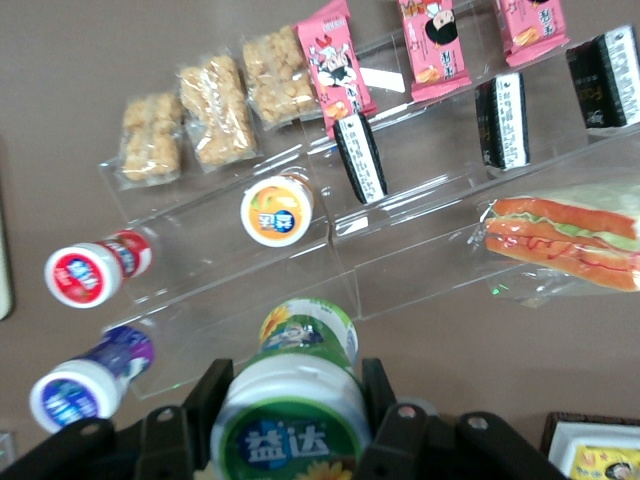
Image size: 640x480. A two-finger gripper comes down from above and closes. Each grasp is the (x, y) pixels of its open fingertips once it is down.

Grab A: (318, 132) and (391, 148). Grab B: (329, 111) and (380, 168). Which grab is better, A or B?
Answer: A

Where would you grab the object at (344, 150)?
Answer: [[332, 168], [388, 150]]

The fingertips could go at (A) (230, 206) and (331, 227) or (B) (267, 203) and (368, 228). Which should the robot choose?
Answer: A

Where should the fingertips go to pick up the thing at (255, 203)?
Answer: [[252, 174], [311, 241]]

